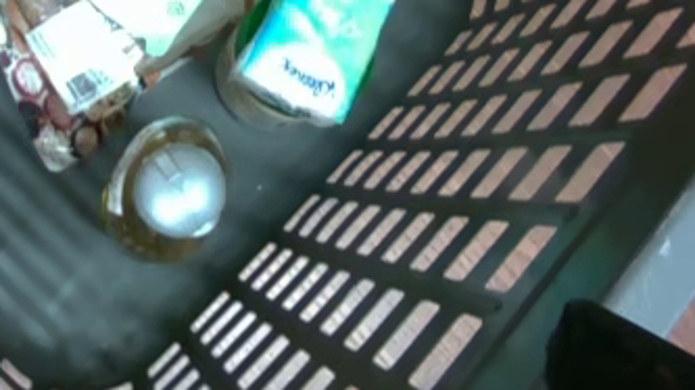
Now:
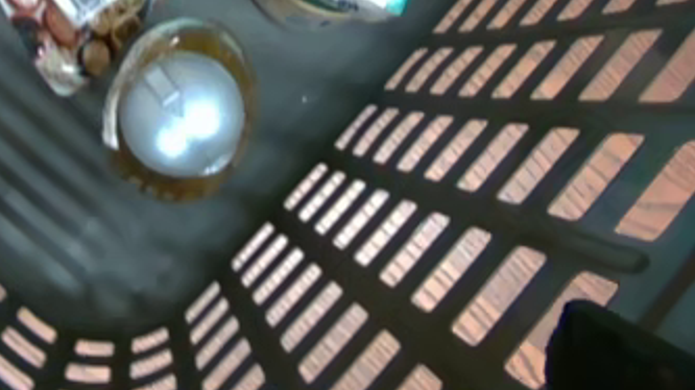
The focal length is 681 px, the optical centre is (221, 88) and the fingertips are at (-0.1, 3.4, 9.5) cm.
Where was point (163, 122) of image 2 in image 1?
[166, 194]
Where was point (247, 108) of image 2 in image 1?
[227, 188]
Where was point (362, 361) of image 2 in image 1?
out of view
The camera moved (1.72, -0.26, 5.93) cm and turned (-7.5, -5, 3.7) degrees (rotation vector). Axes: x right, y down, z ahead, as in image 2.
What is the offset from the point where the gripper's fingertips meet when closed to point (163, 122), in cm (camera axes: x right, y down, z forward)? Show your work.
Same point in image 1: (166, 194)
Lens distortion: small
Corrected for the turn = (166, 194) rotated by (7.5, 5, -3.7) degrees = (230, 105)
Shift in x = 230 - 163 = 67 px
Pixels from centre = 230 - 221 = 9 px
Depth = (focal length · move right - pixels from centre · move ahead) / shift = (681 · 1.72 - 9 · 5.93) / 67 = (1171.32 - 53.37) / 67 = 1117.95 / 67 = 16.7 cm
Right of the camera = (x - centre x) · depth / focal length = (163 - 221) · 16.7 / 681 = -1.4 cm
Down from the camera = (y - centre y) · depth / focal length = (122 - 88) · 16.7 / 681 = 0.8 cm
Offset = (right, down, depth) - fingertips = (-1.4, 0.8, 16.7) - (-0.1, 3.4, 9.5) = (-1.3, -2.6, 7.2) cm
Would closing now pinch that exact spot? no
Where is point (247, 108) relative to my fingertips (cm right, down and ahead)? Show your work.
Same point in image 1: (227, 188)
Lens distortion: small
Corrected for the turn = (227, 188) rotated by (7.5, 5, -3.7) degrees = (290, 96)
Shift in x = 290 - 247 = 43 px
Pixels from centre = 290 - 221 = 69 px
Depth = (focal length · move right - pixels from centre · move ahead) / shift = (681 · 1.72 - 69 · 5.93) / 43 = (1171.32 - 409.17) / 43 = 762.15 / 43 = 17.7 cm
Right of the camera = (x - centre x) · depth / focal length = (247 - 221) · 17.7 / 681 = 0.7 cm
Down from the camera = (y - centre y) · depth / focal length = (108 - 88) · 17.7 / 681 = 0.5 cm
Offset = (right, down, depth) - fingertips = (0.7, 0.5, 17.7) - (-0.1, 3.4, 9.5) = (0.8, -2.9, 8.2) cm
Would closing now pinch that exact spot? no
